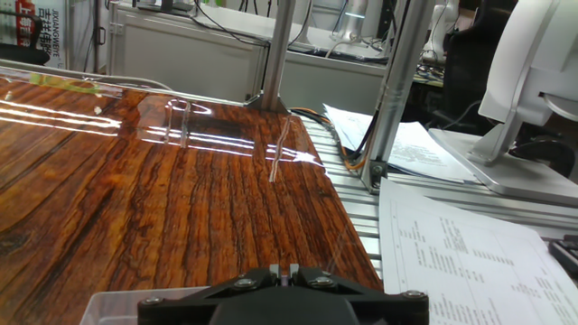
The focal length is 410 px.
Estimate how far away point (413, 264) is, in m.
0.417
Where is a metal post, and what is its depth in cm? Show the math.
Pixel: (404, 51)
Opposite edges: (380, 90), (407, 98)
Apparent size = √((407 - 380)² + (98 - 90)²) = 28 px
True size ≈ 3.7 cm
Distance from the camera = focal length · true size / apparent size = 410 · 3.7 / 28 = 54.2 cm
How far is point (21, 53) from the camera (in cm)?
227.4
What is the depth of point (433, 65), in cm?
283.2
